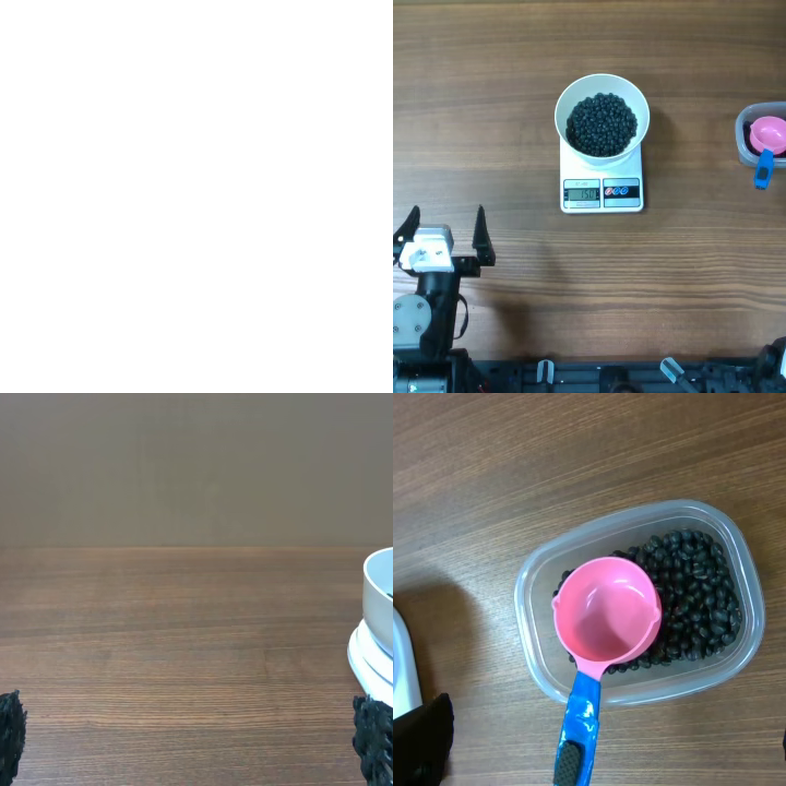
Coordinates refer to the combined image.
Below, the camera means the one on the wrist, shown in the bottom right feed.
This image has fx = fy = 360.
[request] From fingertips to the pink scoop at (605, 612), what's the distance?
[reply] 17.2 cm.
